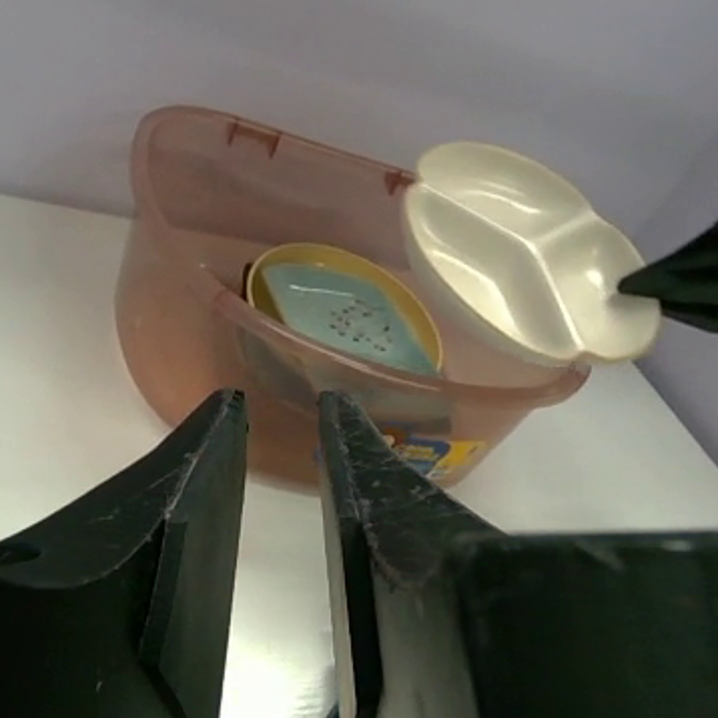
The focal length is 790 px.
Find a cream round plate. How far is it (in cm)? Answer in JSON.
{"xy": [510, 249], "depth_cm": 58.1}
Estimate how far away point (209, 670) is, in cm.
10.5
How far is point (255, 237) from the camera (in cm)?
80.1
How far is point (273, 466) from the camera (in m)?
0.588
